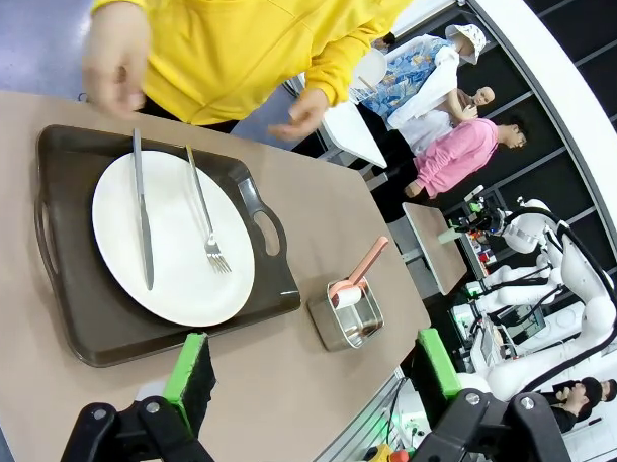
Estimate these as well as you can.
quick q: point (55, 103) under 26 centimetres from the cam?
No
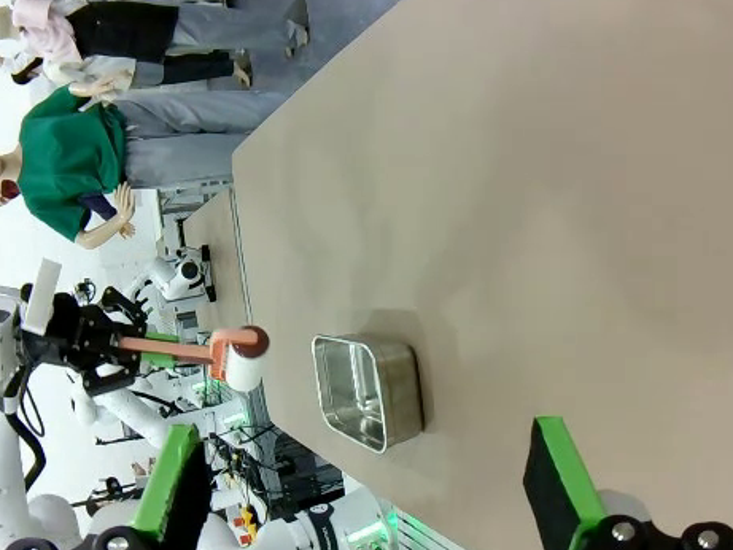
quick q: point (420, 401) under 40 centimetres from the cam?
No
